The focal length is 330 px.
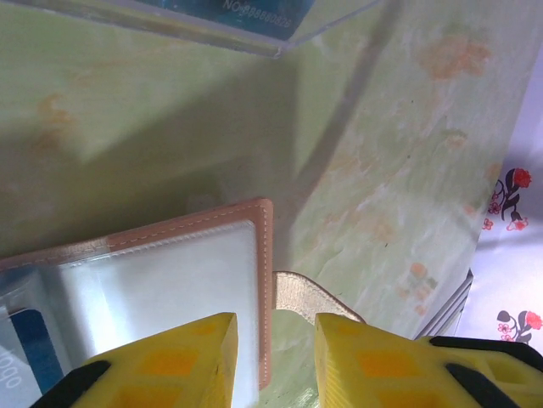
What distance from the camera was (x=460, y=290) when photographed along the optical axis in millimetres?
561

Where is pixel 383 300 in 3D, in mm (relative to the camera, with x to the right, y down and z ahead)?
(104, 89, 308)

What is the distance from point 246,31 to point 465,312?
0.70 meters

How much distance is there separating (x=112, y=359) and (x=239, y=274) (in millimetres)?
62

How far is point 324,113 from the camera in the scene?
16.2 centimetres

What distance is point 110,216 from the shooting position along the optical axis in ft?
0.34

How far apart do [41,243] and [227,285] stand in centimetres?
6.0

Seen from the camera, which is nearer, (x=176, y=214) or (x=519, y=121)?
(x=176, y=214)

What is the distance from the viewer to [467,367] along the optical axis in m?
0.06

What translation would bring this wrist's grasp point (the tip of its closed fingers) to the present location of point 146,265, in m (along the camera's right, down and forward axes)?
(-0.039, -0.011, 0.007)

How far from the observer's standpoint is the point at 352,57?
0.16 meters

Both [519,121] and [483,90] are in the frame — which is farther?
[519,121]

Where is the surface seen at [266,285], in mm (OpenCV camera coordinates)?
(-2, 34, 138)

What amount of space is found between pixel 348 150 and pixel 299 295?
8.5cm

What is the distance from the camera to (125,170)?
0.336 ft

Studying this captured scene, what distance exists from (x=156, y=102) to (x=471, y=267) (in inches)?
26.07

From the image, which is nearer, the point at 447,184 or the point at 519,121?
the point at 447,184

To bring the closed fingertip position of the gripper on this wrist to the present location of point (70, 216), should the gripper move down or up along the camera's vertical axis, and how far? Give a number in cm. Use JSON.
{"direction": "up", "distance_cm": 2.6}

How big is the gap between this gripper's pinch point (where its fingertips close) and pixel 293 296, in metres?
0.06

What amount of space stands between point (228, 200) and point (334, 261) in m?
0.11

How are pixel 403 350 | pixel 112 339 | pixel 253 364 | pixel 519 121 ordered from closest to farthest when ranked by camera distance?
pixel 403 350 < pixel 112 339 < pixel 253 364 < pixel 519 121

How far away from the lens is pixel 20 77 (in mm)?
78

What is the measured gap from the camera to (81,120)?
0.09m

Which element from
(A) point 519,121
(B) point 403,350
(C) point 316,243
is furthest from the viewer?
(A) point 519,121

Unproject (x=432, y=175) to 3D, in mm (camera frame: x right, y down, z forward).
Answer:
(143, -25, 295)

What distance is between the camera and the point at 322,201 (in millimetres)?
185

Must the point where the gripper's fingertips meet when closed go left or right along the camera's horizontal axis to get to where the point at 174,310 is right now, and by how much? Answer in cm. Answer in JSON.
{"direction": "left", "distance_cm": 3.4}
